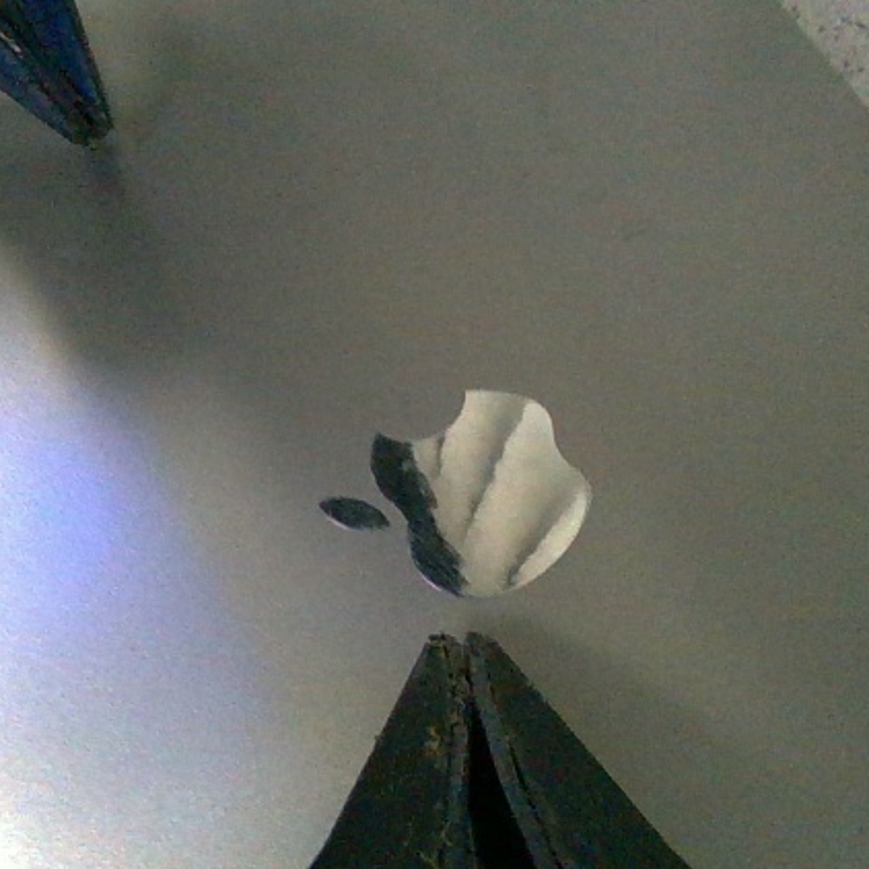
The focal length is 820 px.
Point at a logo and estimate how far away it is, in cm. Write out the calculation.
Pixel: (464, 534)
Edges: (453, 424), (529, 581)
Size in pixels = √((529 − 453)² + (581 − 424)²) = 174 px
Physical size ≈ 2.5 cm
Depth = focal length × physical size ÷ size in pixels = 820 × 2.5 ÷ 174 = 11.8 cm
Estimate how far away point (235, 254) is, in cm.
13.0
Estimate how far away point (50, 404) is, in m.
0.117
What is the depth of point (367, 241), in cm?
13.3
